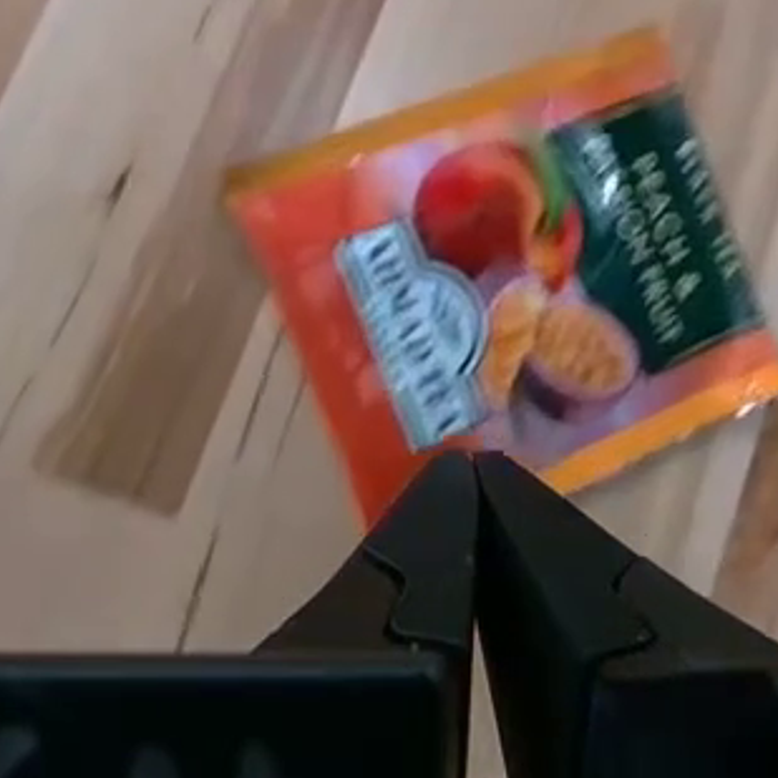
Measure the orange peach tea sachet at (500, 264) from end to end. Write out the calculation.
Actual size ≈ 6.5 cm
Edge pixels: (438, 102), (586, 484)
Size in the image = √((586 - 438)² + (484 - 102)²) = 410 px
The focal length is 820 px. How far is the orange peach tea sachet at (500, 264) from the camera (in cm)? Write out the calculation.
Distance = focal length × actual size / size in the image = 820 × 6.5 / 410 = 13.0 cm
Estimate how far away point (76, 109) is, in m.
0.11
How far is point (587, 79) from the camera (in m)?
0.13
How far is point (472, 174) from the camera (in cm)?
12.8
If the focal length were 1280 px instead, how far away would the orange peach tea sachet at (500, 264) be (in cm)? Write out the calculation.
Distance = focal length × actual size / size in the image = 1280 × 6.5 / 410 = 20.3 cm
